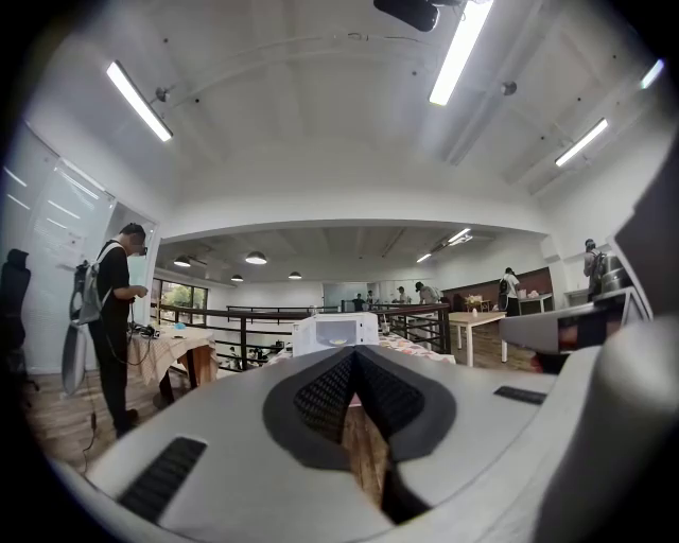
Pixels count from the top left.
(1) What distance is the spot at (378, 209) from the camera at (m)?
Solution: 1.99 meters
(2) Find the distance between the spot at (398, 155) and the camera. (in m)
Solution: 2.02 meters
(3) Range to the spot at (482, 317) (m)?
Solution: 1.73 meters
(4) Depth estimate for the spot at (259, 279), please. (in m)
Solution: 5.08 meters
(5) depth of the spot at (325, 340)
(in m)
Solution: 1.07 meters
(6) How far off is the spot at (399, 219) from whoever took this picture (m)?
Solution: 1.97 meters
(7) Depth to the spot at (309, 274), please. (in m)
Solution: 5.20 meters
